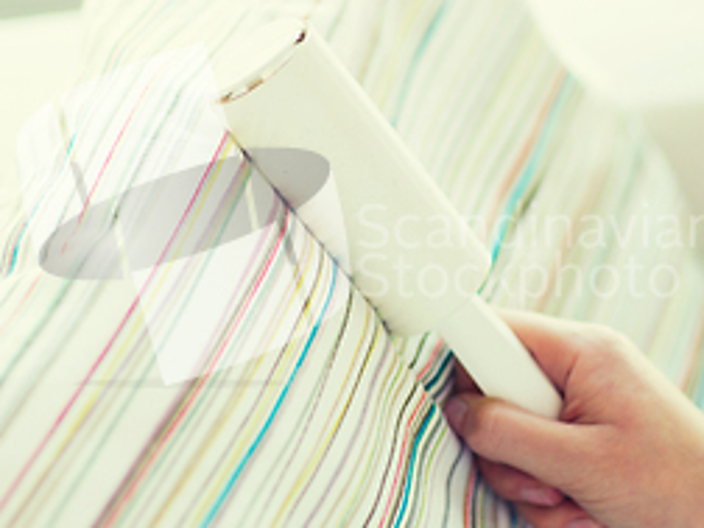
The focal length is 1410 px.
<question>From end to end, how long is the white lint roller near column 372, row 205?
A. 13.0 cm B. 8.0 cm C. 21.0 cm</question>
<answer>C</answer>
<question>Is the white lint roller near column 372, row 205 small enough across to fit a 3 cm opening?
A. Yes B. No</question>
<answer>B</answer>
